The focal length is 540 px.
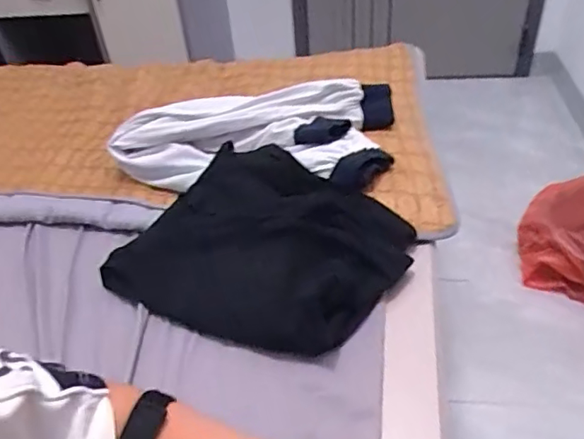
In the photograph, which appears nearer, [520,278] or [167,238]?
[167,238]

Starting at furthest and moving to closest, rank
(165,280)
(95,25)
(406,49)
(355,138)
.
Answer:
(95,25) > (406,49) > (355,138) > (165,280)

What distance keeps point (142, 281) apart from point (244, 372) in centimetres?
19.5

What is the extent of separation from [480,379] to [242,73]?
825 mm

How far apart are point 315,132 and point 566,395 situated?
0.786 m

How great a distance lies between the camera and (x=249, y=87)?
3.732 feet

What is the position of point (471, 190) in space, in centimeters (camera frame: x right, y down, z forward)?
(61.9, -9.8, 184.6)

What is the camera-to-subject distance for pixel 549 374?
1156 millimetres

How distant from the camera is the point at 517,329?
48.82 inches

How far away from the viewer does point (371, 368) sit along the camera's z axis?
1.834 feet

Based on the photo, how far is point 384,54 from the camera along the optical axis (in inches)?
44.38

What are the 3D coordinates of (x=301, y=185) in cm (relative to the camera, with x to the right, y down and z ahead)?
(1.3, -4.6, 74.2)

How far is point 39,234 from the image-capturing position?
80.1 cm

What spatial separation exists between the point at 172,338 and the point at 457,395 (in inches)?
29.16

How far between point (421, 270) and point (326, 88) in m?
0.372

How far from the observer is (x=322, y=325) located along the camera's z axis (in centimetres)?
59.6

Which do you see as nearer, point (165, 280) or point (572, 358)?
point (165, 280)

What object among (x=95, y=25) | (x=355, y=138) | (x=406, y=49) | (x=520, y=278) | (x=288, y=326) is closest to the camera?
(x=288, y=326)

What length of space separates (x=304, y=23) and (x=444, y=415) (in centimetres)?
223.6

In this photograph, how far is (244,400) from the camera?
1.847 feet

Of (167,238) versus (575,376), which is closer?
(167,238)

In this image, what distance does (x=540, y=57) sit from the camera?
221.9 centimetres

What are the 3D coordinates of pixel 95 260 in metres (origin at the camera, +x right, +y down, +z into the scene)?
(-0.264, 0.056, 0.721)
